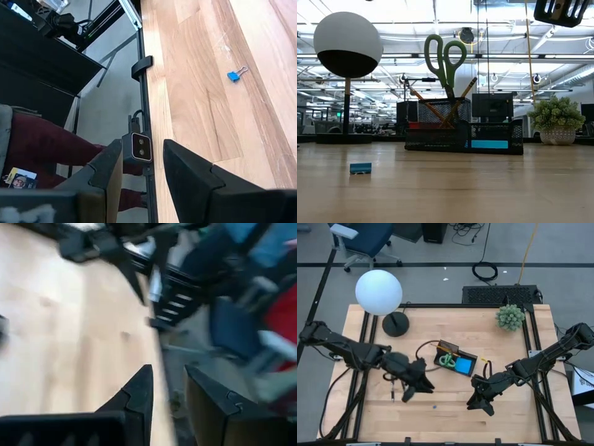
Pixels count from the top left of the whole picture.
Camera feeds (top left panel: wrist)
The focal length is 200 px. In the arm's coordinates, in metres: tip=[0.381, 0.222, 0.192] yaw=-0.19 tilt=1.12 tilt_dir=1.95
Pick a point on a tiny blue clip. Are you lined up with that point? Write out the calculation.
Tiny blue clip: at (236, 73)
Going straight down, the gripper lands at: (260, 185)
Offset right in the image ≈ 0.014 m (as if seen from straight overhead; perspective puts the point's pixel left of the landing spot)
Offset up in the image ≈ 0.148 m
Image right, in the arm's axes = (cos(yaw), sin(yaw)) = (cos(-0.19), sin(-0.19)) = (0.982, -0.189)
Image up, in the arm's axes = (-sin(yaw), cos(yaw)) = (0.189, 0.982)
Move = offset right × image right + offset up × image up = 0.014 × (0.982, -0.189) + 0.148 × (0.189, 0.982) = (0.042, 0.143) m
New position = tip + move = (0.381, 0.222) + (0.042, 0.143) = (0.423, 0.365) m
Distance to move = √(0.042² + 0.143²) = 0.149 m
Lined up (within 0.02 m)? 0.149 ≥ 0.02, so no
